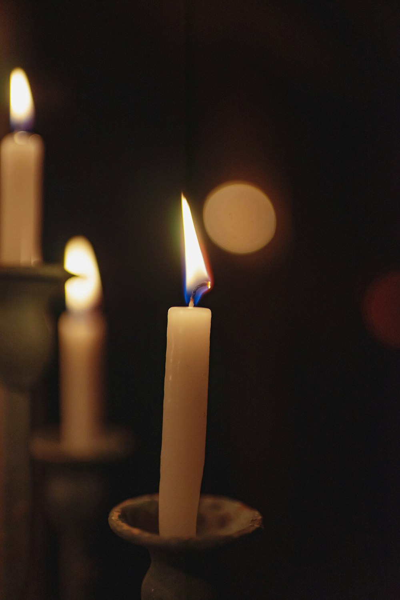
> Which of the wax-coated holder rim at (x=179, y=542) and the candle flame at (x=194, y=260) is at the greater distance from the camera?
candle flame
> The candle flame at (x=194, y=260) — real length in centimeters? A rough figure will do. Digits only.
4
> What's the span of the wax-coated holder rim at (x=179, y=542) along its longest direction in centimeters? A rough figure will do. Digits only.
5
